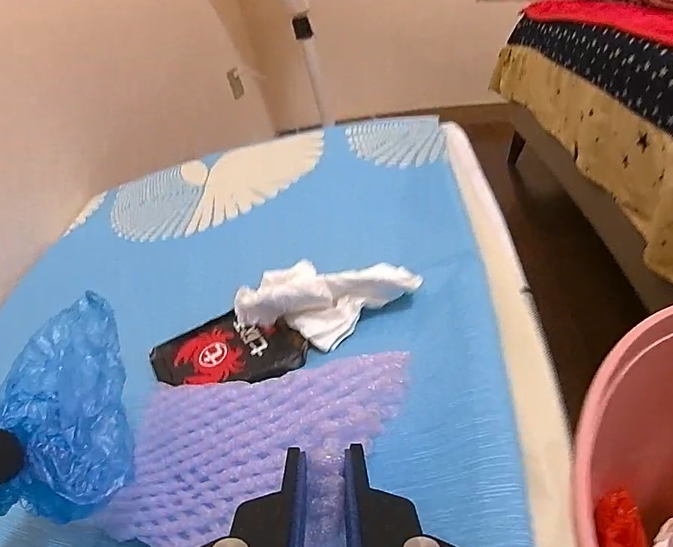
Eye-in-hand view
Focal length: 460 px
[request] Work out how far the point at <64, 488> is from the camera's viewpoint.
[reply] Around 14 cm
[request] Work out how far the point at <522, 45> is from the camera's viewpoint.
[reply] Around 87 cm
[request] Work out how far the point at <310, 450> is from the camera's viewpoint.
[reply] Around 14 cm
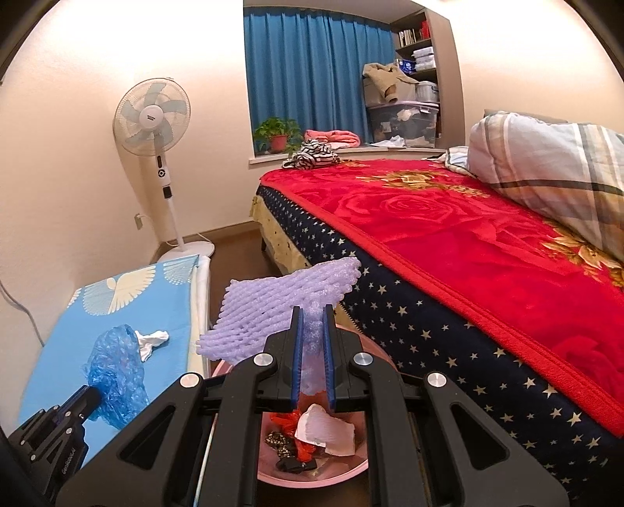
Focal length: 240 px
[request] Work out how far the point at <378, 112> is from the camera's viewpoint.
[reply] Around 205 cm
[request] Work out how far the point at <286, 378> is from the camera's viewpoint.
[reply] Around 7 cm
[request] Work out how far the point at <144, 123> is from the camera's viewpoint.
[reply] Around 84 cm
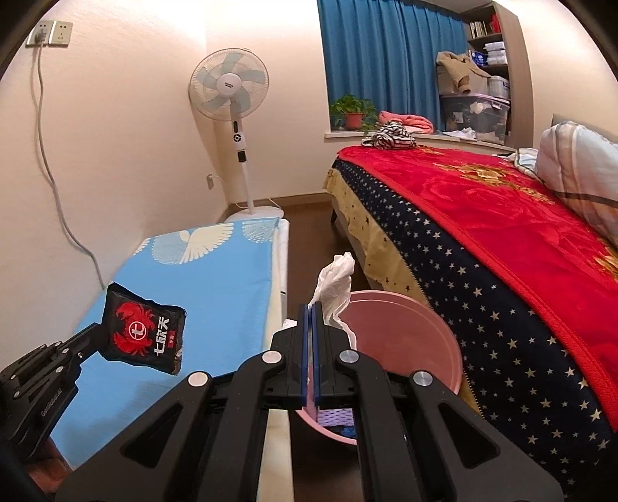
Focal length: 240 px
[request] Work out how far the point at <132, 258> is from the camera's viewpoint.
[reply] Around 55 cm
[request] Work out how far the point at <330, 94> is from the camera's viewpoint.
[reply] Around 181 cm
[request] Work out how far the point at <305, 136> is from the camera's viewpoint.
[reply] Around 146 cm
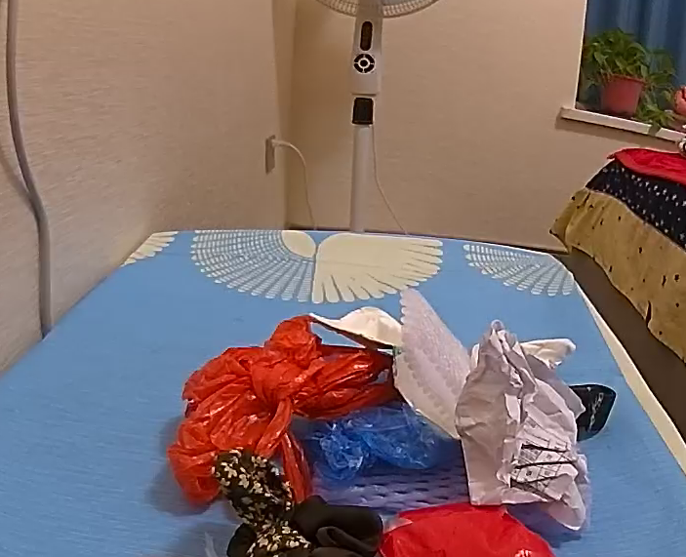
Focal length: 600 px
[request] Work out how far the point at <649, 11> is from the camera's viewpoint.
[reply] Around 200 cm
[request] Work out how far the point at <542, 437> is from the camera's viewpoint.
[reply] Around 27 cm
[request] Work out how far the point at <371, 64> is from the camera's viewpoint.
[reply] Around 138 cm
